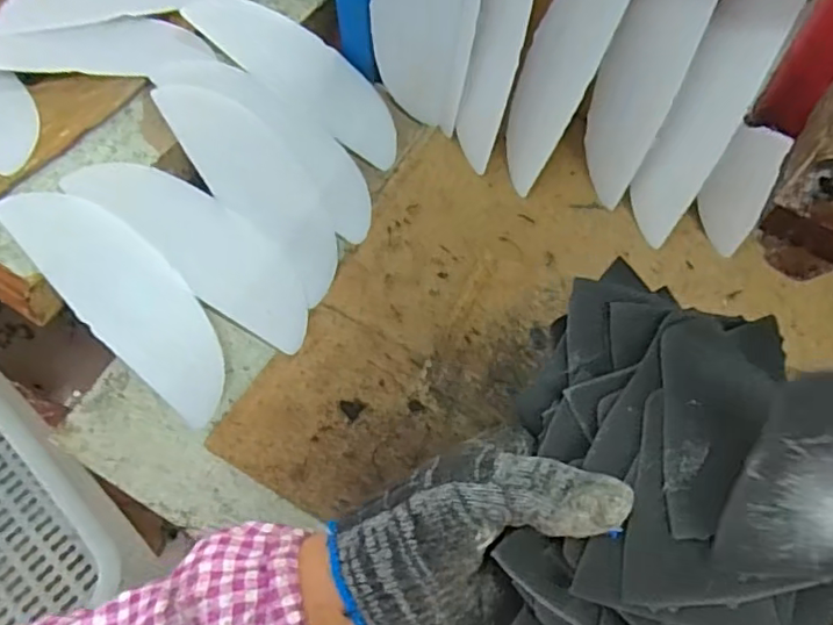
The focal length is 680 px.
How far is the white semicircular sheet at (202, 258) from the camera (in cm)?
49.3
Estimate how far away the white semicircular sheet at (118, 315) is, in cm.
47.2
